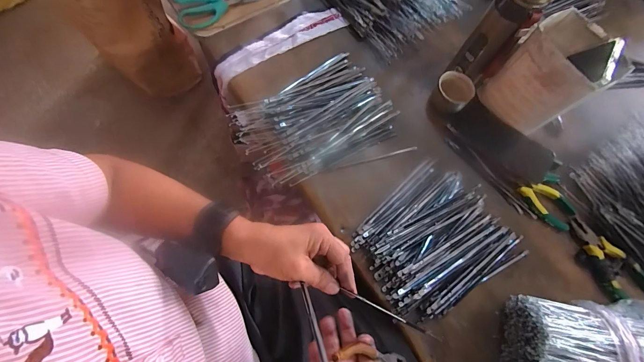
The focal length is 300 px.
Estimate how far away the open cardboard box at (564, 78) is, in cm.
48.3
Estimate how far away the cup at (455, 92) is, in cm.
54.0
